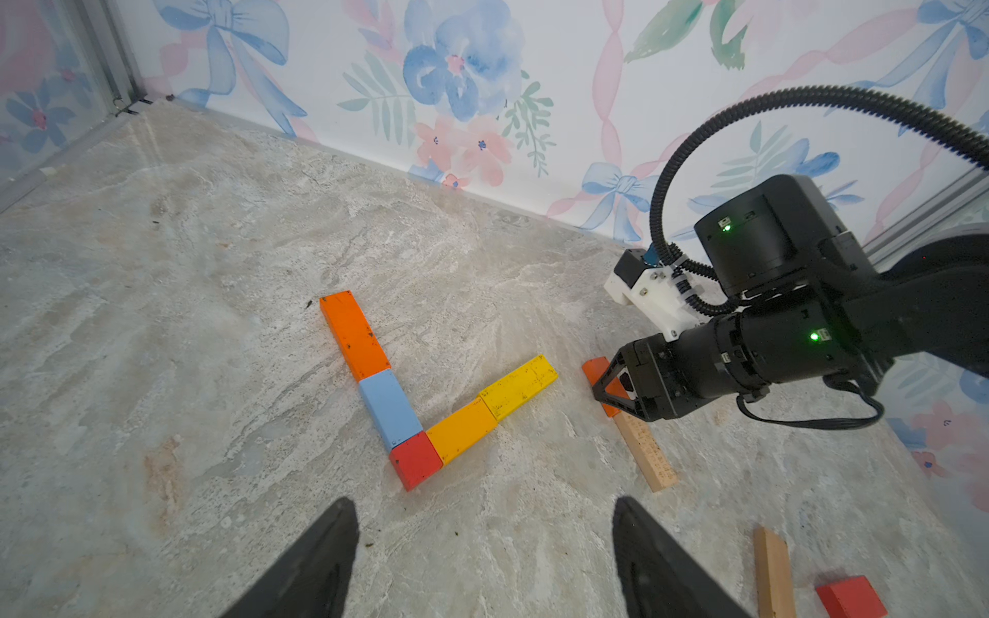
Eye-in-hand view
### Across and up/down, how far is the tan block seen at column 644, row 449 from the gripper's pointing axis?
15.6 centimetres right and 18.1 centimetres down

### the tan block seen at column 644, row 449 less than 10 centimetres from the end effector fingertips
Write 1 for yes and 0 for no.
0

